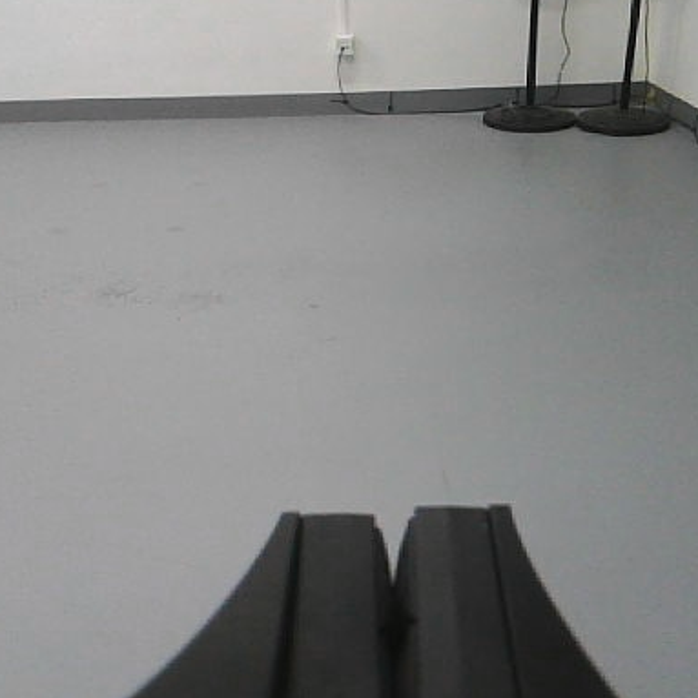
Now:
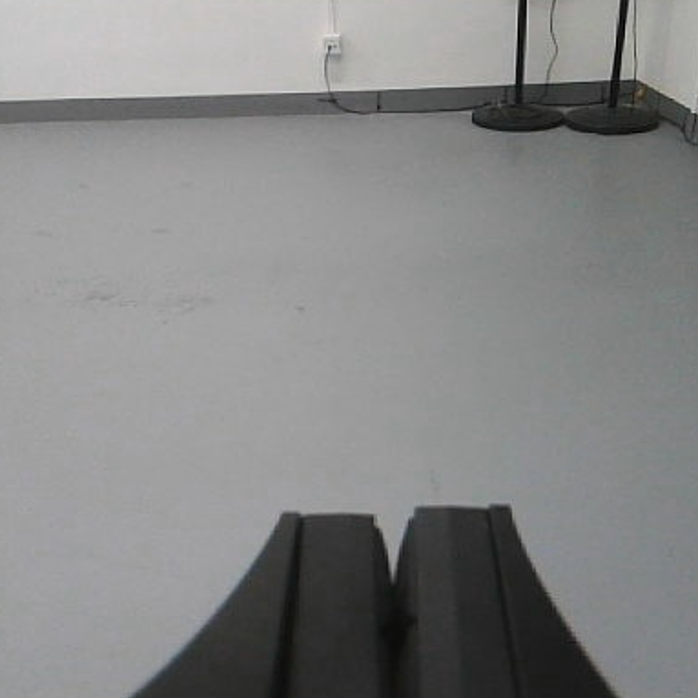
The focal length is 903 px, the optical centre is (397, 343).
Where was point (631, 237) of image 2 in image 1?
[641, 238]
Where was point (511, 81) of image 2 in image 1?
[522, 82]
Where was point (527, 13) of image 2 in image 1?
[539, 14]
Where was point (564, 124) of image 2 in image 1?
[575, 125]
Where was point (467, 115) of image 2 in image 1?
[478, 116]
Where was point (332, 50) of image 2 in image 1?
[345, 50]
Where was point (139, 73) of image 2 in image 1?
[153, 73]
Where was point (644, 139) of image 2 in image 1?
[655, 140]
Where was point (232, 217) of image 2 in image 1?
[244, 216]
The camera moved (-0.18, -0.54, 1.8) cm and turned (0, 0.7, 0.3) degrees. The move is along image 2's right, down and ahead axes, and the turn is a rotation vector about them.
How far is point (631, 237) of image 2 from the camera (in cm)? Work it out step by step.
In image 1: (641, 238)
Lens distortion: small
Without the rotation = (641, 238) rotated by (0, -0.7, -0.3) degrees = (629, 237)
Parallax in x = 629 - 631 = -2 px, too small to triangulate
Depth ≈ 259.3 cm
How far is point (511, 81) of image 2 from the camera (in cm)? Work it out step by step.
In image 1: (522, 82)
Lens distortion: small
Without the rotation = (522, 82) rotated by (0, -0.7, -0.3) degrees = (509, 82)
Parallax in x = 509 - 511 = -2 px, too small to triangulate
Depth ≈ 389.0 cm
